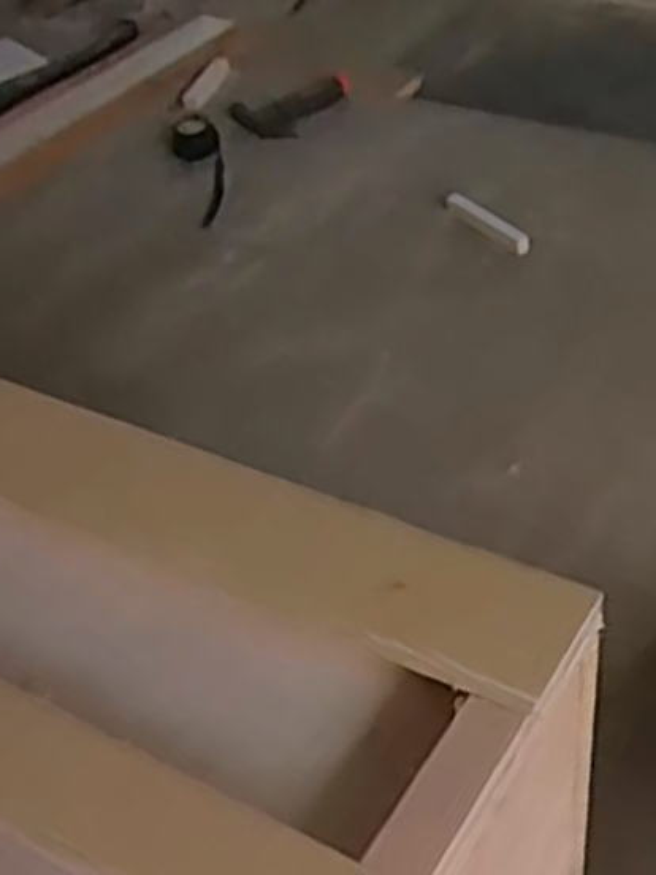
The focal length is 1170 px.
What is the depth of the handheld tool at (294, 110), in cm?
145.7
